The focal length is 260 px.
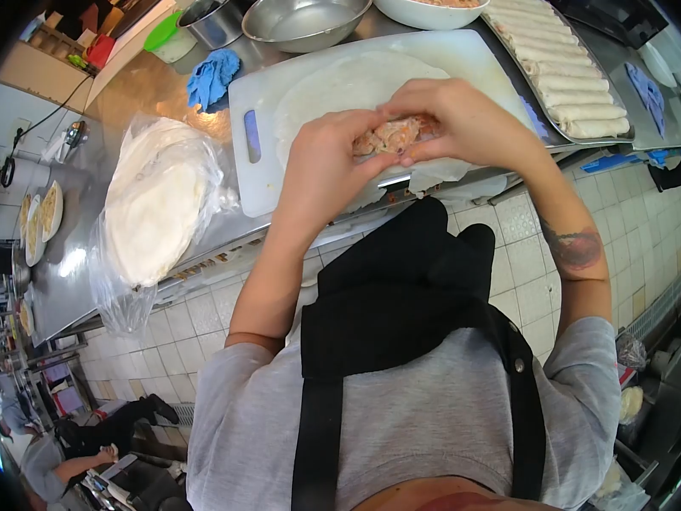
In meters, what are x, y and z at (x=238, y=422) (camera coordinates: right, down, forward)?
(-0.081, 0.128, 0.162)

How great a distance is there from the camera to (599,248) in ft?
0.607

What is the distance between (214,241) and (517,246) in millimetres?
1233

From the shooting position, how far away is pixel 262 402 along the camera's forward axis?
0.176 meters

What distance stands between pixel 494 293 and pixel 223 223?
43.46 inches

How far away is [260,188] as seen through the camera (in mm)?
274

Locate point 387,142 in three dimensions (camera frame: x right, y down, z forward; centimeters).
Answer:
(4.6, -11.3, 24.1)

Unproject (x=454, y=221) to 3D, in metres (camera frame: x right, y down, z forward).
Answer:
(0.497, -0.154, 1.063)

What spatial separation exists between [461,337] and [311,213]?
171 mm

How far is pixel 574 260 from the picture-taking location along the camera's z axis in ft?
0.665

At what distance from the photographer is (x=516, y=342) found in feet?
0.660

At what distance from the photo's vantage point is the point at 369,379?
0.614 ft

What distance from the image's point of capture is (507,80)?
232 mm

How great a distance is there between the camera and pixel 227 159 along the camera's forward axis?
29.5cm

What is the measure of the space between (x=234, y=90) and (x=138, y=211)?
0.747 ft

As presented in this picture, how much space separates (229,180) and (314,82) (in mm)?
160

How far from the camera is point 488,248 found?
0.622 m
